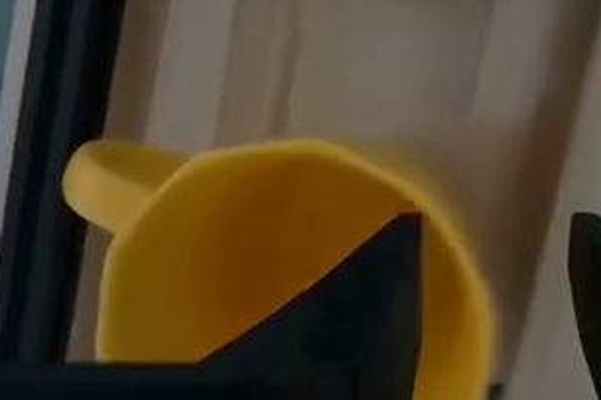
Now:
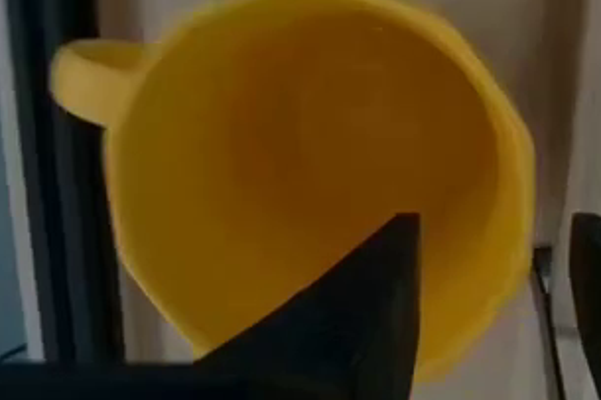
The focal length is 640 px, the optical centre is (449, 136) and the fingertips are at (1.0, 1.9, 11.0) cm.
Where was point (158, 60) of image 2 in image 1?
[169, 185]
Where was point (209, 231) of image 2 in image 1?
[184, 332]
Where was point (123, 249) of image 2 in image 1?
[101, 346]
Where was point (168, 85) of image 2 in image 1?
[170, 207]
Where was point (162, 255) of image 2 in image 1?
[137, 355]
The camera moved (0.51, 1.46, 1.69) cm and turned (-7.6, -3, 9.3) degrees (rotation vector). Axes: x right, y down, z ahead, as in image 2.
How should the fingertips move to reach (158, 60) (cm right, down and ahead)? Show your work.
Match in image 1: (169, 185)
Lens distortion: small
Without the rotation = (169, 185) rotated by (7.6, 3, -9.3) degrees = (214, 141)
Disparity in y = 141 − 60 = 81 px
Pixels from centre = 141 − 136 = 5 px
Depth = (focal length × move down − pixels from centre × move ahead) / disparity = (640 × 1.46 − 5 × 1.69) / 81 = (934.4 − 8.45) / 81 = 925.95 / 81 = 11.4 cm
Right of the camera = (x − centre x) × depth / focal length = (158 − 449) × 11.4 / 640 = -5.2 cm
Down from the camera = (y − centre y) × depth / focal length = (60 − 136) × 11.4 / 640 = -1.4 cm
Offset = (right, down, depth) − fingertips = (-5.2, -1.4, 11.4) − (1.0, 1.9, 11.0) = (-6.2, -3.3, 0.4) cm
Would closing now pinch that exact spot? no
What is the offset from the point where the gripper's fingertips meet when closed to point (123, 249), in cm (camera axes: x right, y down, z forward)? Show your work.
Match in image 1: (101, 346)
Lens distortion: small
Without the rotation = (101, 346) rotated by (7.6, 3, -9.3) degrees = (184, 299)
Disparity in x = 184 − 123 = 61 px
Pixels from centre = 184 − 449 = -265 px
Depth = (focal length × move right − pixels from centre × move ahead) / disparity = (640 × 0.51 − (-265) × 1.69) / 61 = (326.4 − (-447.85)) / 61 = 774.25 / 61 = 12.7 cm
Right of the camera = (x − centre x) × depth / focal length = (123 − 449) × 12.7 / 640 = -6.5 cm
Down from the camera = (y − centre y) × depth / focal length = (249 − 136) × 12.7 / 640 = 2.2 cm
Offset = (right, down, depth) − fingertips = (-6.5, 2.2, 12.7) − (1.0, 1.9, 11.0) = (-7.5, 0.3, 1.7) cm
Would closing now pinch that exact spot? no
